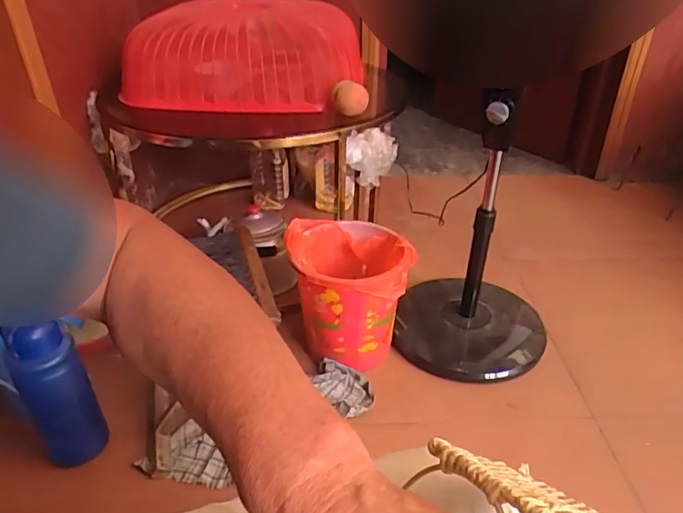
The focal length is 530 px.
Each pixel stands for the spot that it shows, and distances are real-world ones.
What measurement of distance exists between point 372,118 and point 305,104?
14.9 centimetres

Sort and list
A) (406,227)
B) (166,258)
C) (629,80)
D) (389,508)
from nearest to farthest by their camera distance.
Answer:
1. (389,508)
2. (166,258)
3. (406,227)
4. (629,80)

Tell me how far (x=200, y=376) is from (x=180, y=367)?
0.020 m

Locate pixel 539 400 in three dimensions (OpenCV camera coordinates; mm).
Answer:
(409, 297, 1071)

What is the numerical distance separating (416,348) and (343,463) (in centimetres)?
103.4

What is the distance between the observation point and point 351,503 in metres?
0.230

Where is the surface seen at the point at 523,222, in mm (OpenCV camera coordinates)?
(582, -106, 1685)

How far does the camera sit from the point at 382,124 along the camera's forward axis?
119.9cm

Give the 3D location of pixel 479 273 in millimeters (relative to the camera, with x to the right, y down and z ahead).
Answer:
(314, 40, 1198)

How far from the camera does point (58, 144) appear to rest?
103.6cm

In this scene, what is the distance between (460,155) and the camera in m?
1.978

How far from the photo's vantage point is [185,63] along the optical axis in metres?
1.185

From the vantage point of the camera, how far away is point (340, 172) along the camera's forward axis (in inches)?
48.45

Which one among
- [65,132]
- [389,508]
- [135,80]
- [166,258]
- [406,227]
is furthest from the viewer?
[406,227]

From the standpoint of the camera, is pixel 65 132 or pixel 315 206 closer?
pixel 65 132

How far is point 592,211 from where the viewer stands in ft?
5.759

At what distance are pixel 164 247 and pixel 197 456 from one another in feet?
2.359

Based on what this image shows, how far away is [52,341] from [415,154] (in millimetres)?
1832

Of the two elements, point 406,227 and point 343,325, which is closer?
point 343,325

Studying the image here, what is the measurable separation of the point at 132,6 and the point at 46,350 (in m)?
0.978

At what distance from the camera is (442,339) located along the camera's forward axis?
1.235m

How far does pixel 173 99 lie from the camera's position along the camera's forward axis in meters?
1.213

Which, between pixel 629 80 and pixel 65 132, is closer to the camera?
pixel 65 132
